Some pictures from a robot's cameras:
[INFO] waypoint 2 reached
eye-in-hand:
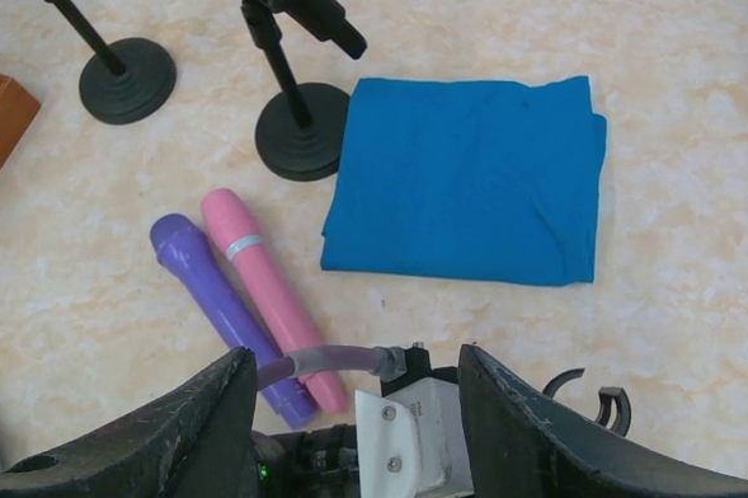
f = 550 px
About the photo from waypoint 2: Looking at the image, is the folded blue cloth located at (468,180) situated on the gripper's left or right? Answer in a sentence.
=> To center on the folded blue cloth located at (468,180), the arm must translate right.
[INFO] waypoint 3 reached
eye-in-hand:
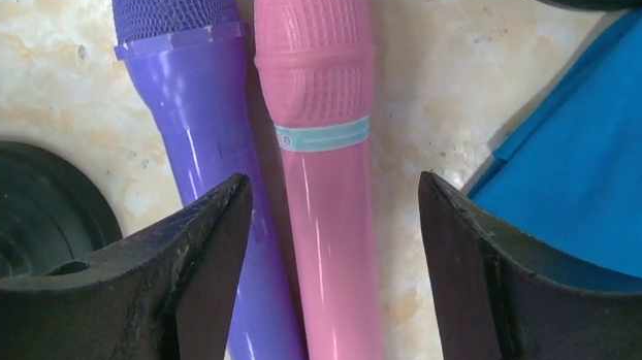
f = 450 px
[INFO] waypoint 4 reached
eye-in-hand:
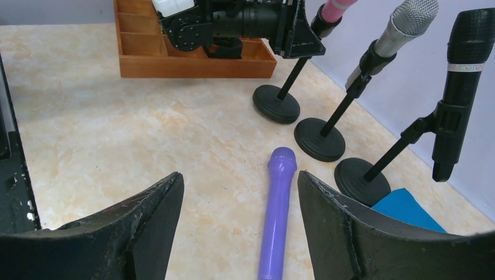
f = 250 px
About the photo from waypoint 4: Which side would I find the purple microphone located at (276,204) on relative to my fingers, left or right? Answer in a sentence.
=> The lateral correction needed for the purple microphone located at (276,204) is to the right.
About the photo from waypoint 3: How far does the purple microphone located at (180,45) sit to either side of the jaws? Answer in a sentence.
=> Measured left/right from the fingertips, the purple microphone located at (180,45) sits 0.052 meters to the left.
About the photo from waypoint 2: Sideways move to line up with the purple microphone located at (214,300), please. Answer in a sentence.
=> To line the gripper up with the purple microphone located at (214,300), it needs to move 0.134 meters to the left.
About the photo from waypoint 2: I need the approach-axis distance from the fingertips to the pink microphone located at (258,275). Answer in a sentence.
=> For the fingertips to be even with the pink microphone located at (258,275), the arm must advance 0.236 meters.
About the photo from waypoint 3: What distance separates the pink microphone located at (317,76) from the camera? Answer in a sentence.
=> From the lens, the pink microphone located at (317,76) is about 0.152 meters away.
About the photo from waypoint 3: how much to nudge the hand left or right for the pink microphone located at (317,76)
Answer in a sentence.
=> The left/right displacement of the pink microphone located at (317,76) relative to the tool tip is 0.006 meters to the left.
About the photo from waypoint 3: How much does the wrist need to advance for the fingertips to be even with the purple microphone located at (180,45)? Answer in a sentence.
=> The approach-axis offset between the TCP and the purple microphone located at (180,45) is 0.035 meters.
